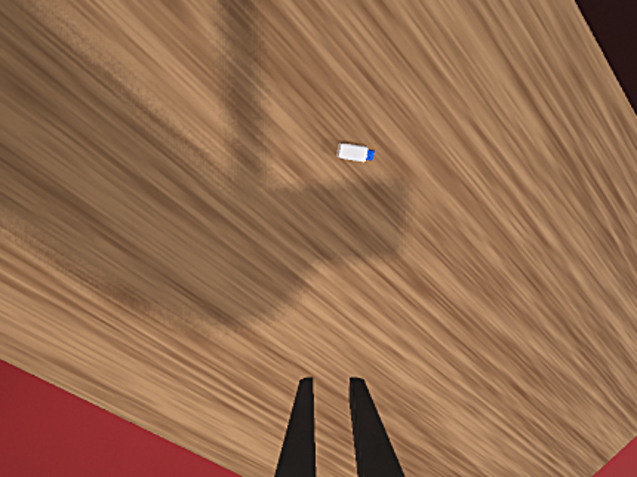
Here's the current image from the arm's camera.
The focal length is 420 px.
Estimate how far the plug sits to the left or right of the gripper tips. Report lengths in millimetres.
right: 31
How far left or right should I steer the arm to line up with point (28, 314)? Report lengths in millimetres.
left: 218
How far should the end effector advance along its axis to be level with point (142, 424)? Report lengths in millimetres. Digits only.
135
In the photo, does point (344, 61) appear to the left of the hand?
No.
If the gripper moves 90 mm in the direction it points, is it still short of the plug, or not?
Yes.
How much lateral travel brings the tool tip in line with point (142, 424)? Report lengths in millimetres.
left: 154
